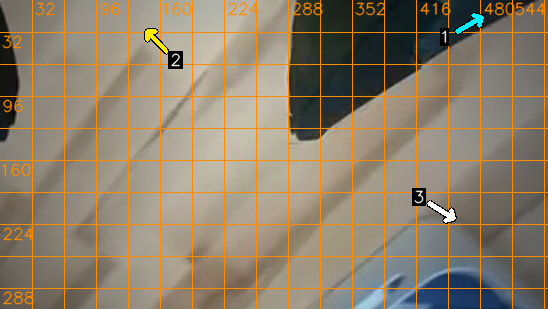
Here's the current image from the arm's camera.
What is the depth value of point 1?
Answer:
approximately 6.8 centimeters
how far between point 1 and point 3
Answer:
approximately 37.3 centimeters
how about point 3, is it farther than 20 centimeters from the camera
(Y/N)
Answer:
Y
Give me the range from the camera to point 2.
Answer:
approximately 38.6 centimeters
